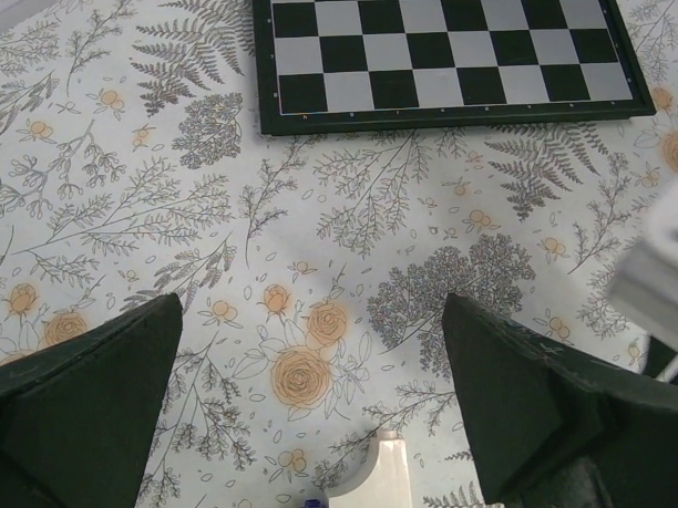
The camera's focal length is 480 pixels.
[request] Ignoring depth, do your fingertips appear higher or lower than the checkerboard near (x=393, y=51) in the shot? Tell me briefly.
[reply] The fingertips are lower in the shot.
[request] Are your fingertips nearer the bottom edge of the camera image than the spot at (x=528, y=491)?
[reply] No.
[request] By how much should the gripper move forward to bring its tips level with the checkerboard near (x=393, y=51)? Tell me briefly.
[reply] 28.4 cm from the fingertips.
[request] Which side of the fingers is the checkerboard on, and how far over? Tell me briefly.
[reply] Approximately 6.4 cm right.
